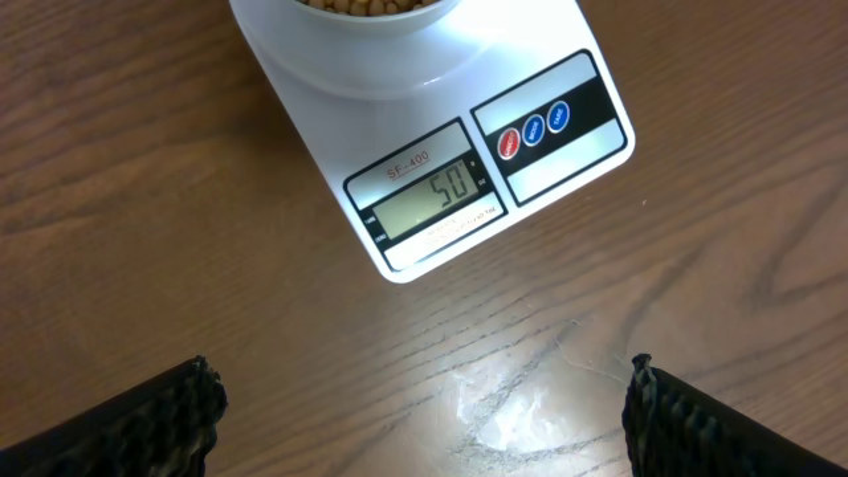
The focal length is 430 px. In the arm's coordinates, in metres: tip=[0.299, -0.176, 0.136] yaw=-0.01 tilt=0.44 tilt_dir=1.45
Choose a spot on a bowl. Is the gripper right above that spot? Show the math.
Bowl: at (390, 25)
Going straight down, the gripper lands at: (412, 294)
Error right in the image ≈ -0.011 m
Error up in the image ≈ 0.119 m
Image right, in the arm's axes = (cos(yaw), sin(yaw)) = (cos(-0.01), sin(-0.01)) = (1.000, -0.010)
Image up, in the arm's axes = (-sin(yaw), cos(yaw)) = (0.010, 1.000)
Move = error right × image right + error up × image up = -0.011 × (1.000, -0.010) + 0.119 × (0.010, 1.000) = (-0.010, 0.119) m
Goal = tip + move = (0.299, -0.176) + (-0.010, 0.119) = (0.289, -0.057) m
Distance to move = √((-0.010)² + 0.119²) = 0.119 m
Lined up (within 0.02 m)? 0.119 ≥ 0.02, so no
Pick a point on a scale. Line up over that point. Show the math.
Scale: at (460, 119)
Going straight down, the gripper lands at: (412, 294)
Error right in the image ≈ 0.022 m
Error up in the image ≈ 0.091 m
Image right, in the arm's axes = (cos(yaw), sin(yaw)) = (cos(-0.01), sin(-0.01)) = (1.000, -0.010)
Image up, in the arm's axes = (-sin(yaw), cos(yaw)) = (0.010, 1.000)
Move = error right × image right + error up × image up = 0.022 × (1.000, -0.010) + 0.091 × (0.010, 1.000) = (0.023, 0.091) m
Goal = tip + move = (0.299, -0.176) + (0.023, 0.091) = (0.322, -0.085) m
Distance to move = √(0.023² + 0.091²) = 0.094 m
Lined up before moving (within 0.02 m)? 0.094 ≥ 0.02, so no
